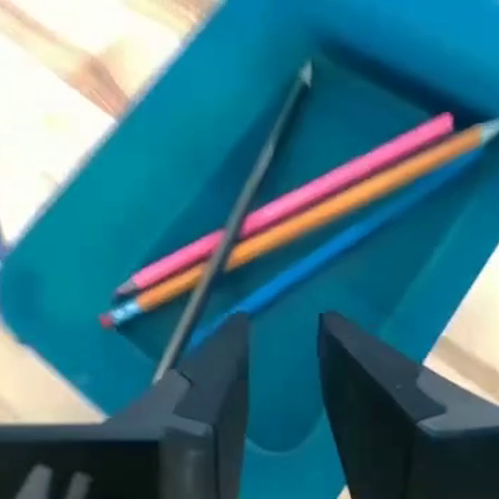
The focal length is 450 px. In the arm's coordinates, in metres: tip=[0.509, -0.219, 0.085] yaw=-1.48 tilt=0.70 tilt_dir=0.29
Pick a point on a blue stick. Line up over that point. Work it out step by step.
Blue stick: pixel (323, 253)
Going straight down, the gripper lands at: (303, 360)
Offset right in the picture ≈ 0.010 m
Offset up in the picture ≈ 0.044 m
Picture right, in the arm's axes = (cos(yaw), sin(yaw)) = (cos(-1.48), sin(-1.48)) = (0.091, -0.996)
Picture up, in the arm's axes = (-sin(yaw), cos(yaw)) = (0.996, 0.091)
Move = offset right * picture right + offset up * picture up = 0.010 * (0.091, -0.996) + 0.044 * (0.996, 0.091) = (0.045, -0.006) m
Target = tip + move = (0.509, -0.219) + (0.045, -0.006) = (0.554, -0.225) m
Length of the move = sqrt(0.045^2 + (-0.006)^2) = 0.045 m
Lined up already (within 0.02 m)? 0.045 >= 0.02, so no
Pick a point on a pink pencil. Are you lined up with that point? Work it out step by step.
Pink pencil: pixel (315, 190)
Going straight down, the gripper lands at: (303, 360)
Offset right in the picture ≈ 0.008 m
Offset up in the picture ≈ 0.066 m
Picture right, in the arm's axes = (cos(yaw), sin(yaw)) = (cos(-1.48), sin(-1.48)) = (0.091, -0.996)
Picture up, in the arm's axes = (-sin(yaw), cos(yaw)) = (0.996, 0.091)
Move = offset right * picture right + offset up * picture up = 0.008 * (0.091, -0.996) + 0.066 * (0.996, 0.091) = (0.066, -0.002) m
Target = tip + move = (0.509, -0.219) + (0.066, -0.002) = (0.575, -0.221) m
Length of the move = sqrt(0.066^2 + (-0.002)^2) = 0.066 m
Lined up (within 0.02 m)? 0.066 >= 0.02, so no
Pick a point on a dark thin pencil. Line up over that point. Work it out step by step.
Dark thin pencil: pixel (248, 193)
Going straight down, the gripper lands at: (303, 360)
Offset right in the picture ≈ -0.021 m
Offset up in the picture ≈ 0.069 m
Picture right, in the arm's axes = (cos(yaw), sin(yaw)) = (cos(-1.48), sin(-1.48)) = (0.091, -0.996)
Picture up, in the arm's axes = (-sin(yaw), cos(yaw)) = (0.996, 0.091)
Move = offset right * picture right + offset up * picture up = -0.021 * (0.091, -0.996) + 0.069 * (0.996, 0.091) = (0.067, 0.027) m
Target = tip + move = (0.509, -0.219) + (0.067, 0.027) = (0.576, -0.192) m
Length of the move = sqrt(0.067^2 + 0.027^2) = 0.072 m
Lined up already (within 0.02 m)? 0.072 >= 0.02, so no
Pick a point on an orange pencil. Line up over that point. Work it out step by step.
Orange pencil: pixel (344, 199)
Going straight down, the gripper lands at: (303, 360)
Offset right in the picture ≈ 0.020 m
Offset up in the picture ≈ 0.060 m
Picture right, in the arm's axes = (cos(yaw), sin(yaw)) = (cos(-1.48), sin(-1.48)) = (0.091, -0.996)
Picture up, in the arm's axes = (-sin(yaw), cos(yaw)) = (0.996, 0.091)
Move = offset right * picture right + offset up * picture up = 0.020 * (0.091, -0.996) + 0.060 * (0.996, 0.091) = (0.062, -0.014) m
Target = tip + move = (0.509, -0.219) + (0.062, -0.014) = (0.571, -0.233) m
Length of the move = sqrt(0.062^2 + (-0.014)^2) = 0.064 m
Lined up already (within 0.02 m)? 0.064 >= 0.02, so no
